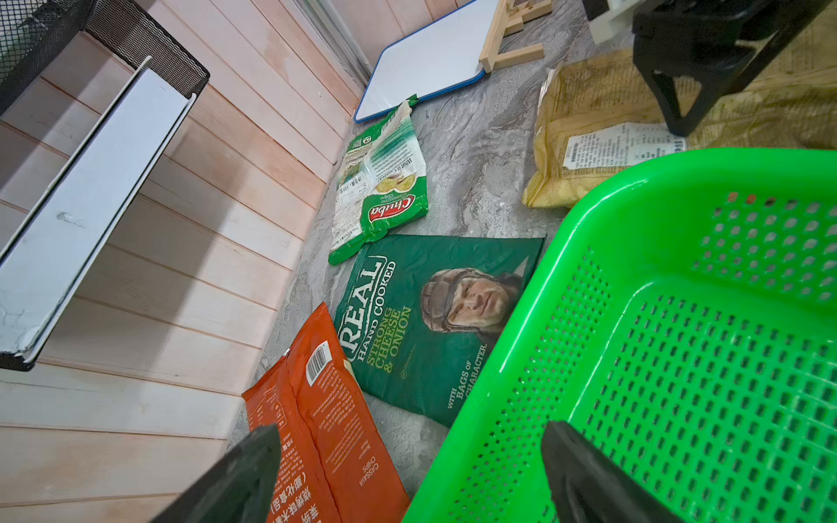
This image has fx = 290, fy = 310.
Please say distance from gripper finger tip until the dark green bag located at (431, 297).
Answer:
23.6 cm
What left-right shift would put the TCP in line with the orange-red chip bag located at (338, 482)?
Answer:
7.5 cm left
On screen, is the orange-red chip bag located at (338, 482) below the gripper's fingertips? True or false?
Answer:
True
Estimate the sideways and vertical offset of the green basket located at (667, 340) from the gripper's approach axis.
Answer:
18.6 cm right; 5.2 cm down
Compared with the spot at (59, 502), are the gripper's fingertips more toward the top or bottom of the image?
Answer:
Top
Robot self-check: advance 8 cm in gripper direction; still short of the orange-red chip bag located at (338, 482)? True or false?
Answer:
True
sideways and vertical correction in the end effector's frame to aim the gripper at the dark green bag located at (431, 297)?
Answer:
2.3 cm right; 8.9 cm down
